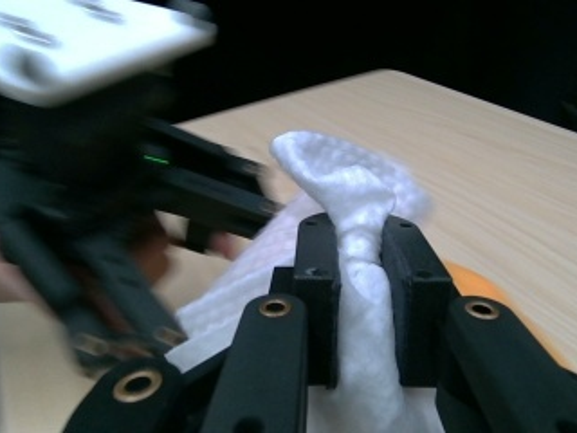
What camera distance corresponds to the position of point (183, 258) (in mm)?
312

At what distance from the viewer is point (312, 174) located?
0.110 meters

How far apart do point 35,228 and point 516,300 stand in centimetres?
27.7

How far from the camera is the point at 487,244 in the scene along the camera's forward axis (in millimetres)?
304

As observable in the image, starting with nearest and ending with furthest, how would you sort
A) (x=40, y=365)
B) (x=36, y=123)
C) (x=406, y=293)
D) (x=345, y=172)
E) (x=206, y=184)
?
(x=406, y=293) → (x=345, y=172) → (x=36, y=123) → (x=206, y=184) → (x=40, y=365)

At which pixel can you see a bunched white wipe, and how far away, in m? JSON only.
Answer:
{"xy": [339, 181], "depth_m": 0.106}

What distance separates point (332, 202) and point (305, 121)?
41.3cm

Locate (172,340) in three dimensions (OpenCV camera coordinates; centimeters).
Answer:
(-3.5, 3.7, 12.1)

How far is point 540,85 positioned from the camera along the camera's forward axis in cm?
145.2

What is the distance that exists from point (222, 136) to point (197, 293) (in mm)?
245

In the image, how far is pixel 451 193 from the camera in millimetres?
362

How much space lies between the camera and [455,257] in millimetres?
295

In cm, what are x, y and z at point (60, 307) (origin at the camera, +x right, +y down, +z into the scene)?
(-7.1, 2.9, 12.7)

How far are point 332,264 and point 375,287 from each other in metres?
0.013

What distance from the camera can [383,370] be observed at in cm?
7.5

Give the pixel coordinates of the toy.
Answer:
[475,289]

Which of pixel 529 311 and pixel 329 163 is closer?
pixel 329 163

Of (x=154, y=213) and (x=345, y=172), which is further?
(x=154, y=213)

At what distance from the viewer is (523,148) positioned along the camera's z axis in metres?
0.424
